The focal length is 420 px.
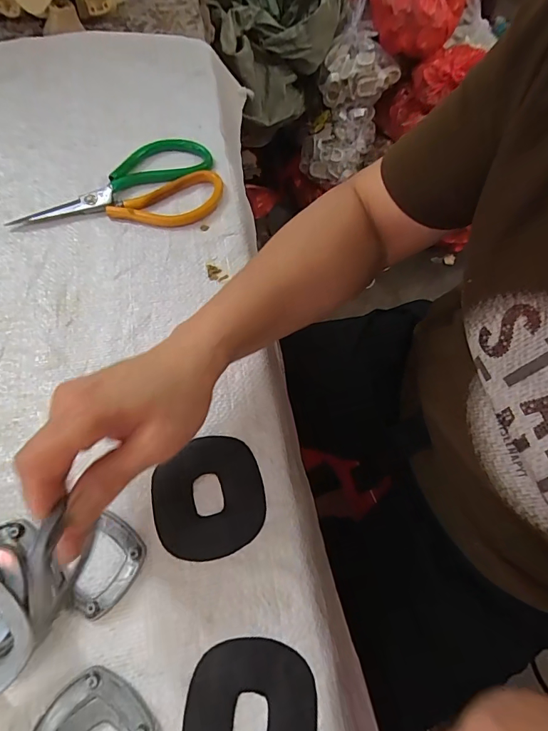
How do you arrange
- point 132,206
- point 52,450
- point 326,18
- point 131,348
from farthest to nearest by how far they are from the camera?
point 326,18 → point 132,206 → point 131,348 → point 52,450

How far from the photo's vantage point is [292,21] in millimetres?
1025

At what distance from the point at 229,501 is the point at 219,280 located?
0.19 meters

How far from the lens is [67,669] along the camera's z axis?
266 millimetres

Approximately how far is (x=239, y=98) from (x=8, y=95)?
26.4cm

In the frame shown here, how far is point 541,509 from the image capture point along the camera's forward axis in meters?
0.27

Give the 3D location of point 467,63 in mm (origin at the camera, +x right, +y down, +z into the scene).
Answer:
(475, -744, 1007)

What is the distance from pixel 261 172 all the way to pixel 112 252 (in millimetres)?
1010

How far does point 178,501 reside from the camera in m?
0.30

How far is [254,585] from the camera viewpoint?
28.6 centimetres

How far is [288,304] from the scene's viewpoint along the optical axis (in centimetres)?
28.5

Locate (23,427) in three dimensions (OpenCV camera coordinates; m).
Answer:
(-0.188, 0.046, 0.324)

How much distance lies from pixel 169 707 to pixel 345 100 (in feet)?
4.13

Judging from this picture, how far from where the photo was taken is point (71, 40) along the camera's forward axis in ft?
1.54

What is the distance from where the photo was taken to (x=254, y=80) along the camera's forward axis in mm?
1015

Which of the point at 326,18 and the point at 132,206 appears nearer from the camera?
the point at 132,206

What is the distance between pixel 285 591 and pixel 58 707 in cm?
14.3

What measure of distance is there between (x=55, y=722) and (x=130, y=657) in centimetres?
4.6

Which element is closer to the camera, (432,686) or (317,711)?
(317,711)

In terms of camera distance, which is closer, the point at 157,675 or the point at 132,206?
the point at 157,675

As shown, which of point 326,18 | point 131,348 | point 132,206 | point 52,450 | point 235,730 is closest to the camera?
point 52,450

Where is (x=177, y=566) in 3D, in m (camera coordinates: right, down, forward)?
(-0.064, 0.134, 0.287)

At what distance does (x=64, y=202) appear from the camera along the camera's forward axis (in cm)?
40.2
